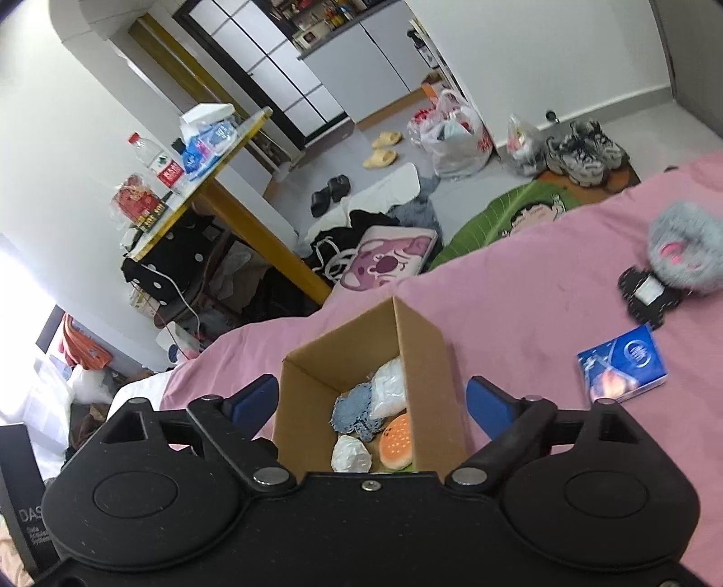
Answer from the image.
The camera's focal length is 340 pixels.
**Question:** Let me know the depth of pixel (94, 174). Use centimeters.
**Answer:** 102.5

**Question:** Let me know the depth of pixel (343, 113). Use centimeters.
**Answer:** 256.7

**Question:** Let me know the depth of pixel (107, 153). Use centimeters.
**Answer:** 103.1

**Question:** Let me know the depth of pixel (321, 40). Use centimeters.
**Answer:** 171.1

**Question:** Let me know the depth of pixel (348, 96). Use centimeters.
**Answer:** 203.6

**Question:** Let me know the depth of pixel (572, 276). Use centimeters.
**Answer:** 29.4

